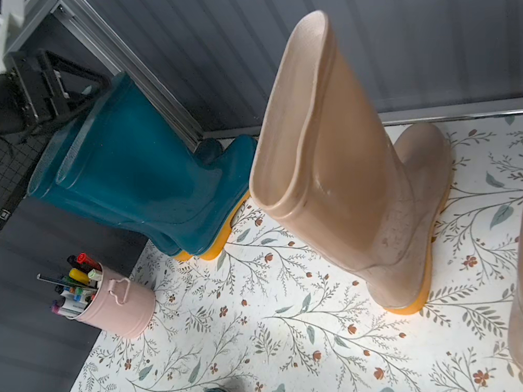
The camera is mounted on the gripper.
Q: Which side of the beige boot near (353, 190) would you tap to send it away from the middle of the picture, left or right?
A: left
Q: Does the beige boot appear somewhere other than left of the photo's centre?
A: yes
